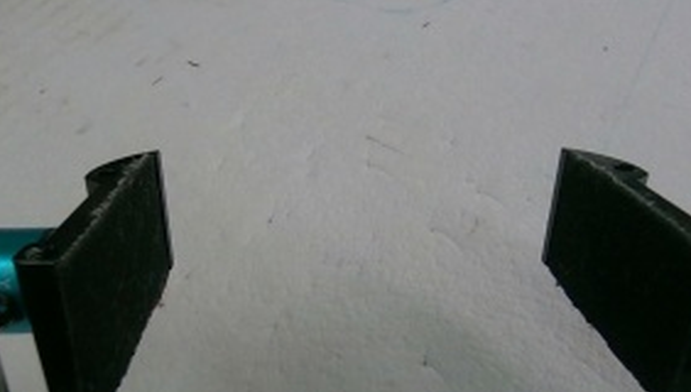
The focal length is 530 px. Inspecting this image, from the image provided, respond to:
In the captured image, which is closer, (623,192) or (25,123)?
(623,192)

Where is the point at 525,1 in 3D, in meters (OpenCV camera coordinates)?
(0.071, -0.077, 0.218)

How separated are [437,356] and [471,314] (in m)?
0.01

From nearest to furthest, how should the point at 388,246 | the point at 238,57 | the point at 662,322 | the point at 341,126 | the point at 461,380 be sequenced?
the point at 662,322
the point at 461,380
the point at 388,246
the point at 341,126
the point at 238,57

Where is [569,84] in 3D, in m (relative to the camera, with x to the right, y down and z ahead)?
(0.076, -0.038, 0.186)

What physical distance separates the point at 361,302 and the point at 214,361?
3.9cm

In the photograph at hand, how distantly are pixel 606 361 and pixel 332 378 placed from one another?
64 millimetres

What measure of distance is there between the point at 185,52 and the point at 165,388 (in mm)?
131

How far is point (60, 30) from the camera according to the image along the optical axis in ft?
0.72

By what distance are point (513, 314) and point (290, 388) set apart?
0.188 feet

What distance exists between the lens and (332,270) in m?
0.14

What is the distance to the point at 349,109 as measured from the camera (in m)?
0.18

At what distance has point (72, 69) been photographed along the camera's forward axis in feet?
0.66

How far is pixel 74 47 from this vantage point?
20.9 centimetres

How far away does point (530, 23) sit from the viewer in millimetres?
208

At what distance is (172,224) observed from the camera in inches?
6.03

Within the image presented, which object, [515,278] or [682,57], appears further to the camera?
[682,57]

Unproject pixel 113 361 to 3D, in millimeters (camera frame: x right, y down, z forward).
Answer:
(-36, 26, 79)

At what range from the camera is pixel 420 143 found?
0.558 ft

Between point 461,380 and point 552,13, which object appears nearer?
point 461,380

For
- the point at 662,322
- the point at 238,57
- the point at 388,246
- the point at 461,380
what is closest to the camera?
the point at 662,322

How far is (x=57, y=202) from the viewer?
0.16 m

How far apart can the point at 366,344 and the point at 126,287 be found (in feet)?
0.21
